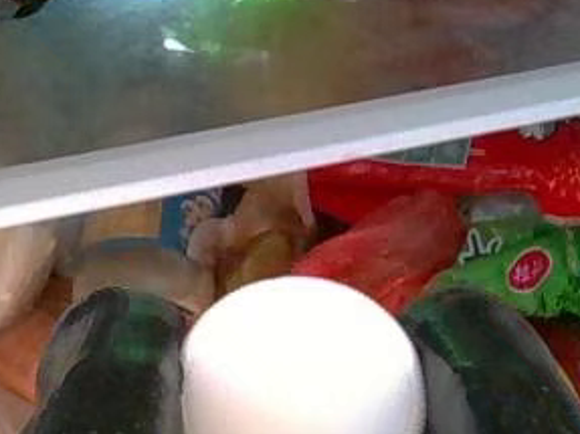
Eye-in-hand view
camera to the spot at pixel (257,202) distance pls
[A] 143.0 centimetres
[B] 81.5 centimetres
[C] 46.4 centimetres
[C]
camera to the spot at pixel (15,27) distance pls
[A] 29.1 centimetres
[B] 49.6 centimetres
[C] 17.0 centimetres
[B]
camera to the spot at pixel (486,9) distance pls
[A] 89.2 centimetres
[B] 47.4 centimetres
[B]
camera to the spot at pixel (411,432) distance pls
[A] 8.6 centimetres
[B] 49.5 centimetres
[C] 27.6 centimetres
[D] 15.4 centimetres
[A]
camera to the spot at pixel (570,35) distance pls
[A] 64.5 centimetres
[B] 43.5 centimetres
[B]
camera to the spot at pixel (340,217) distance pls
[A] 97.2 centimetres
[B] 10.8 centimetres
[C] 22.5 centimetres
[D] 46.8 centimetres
[D]
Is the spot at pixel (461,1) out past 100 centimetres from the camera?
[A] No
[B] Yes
[A]
